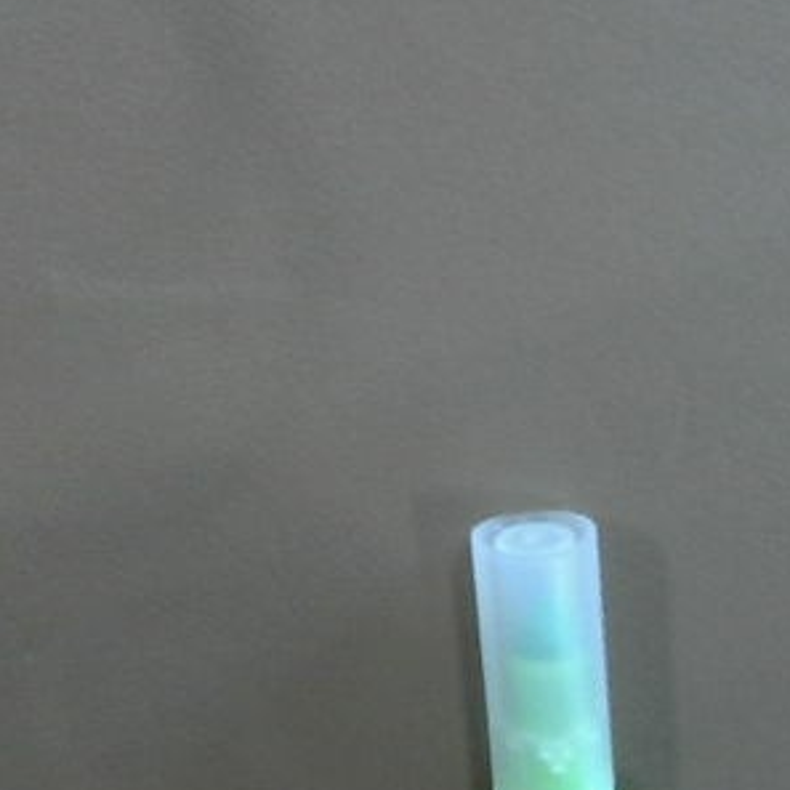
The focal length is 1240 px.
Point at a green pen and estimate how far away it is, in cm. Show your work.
Pixel: (535, 559)
Edges: (489, 741), (608, 732)
Size in pixels = √((608 - 489)² + (741 - 732)²) = 119 px
Actual size ≈ 1.5 cm
Distance = focal length × actual size / size in pixels = 1240 × 1.5 / 119 = 15.6 cm
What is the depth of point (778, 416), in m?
0.160
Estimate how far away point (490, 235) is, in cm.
15.4
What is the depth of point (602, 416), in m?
0.159
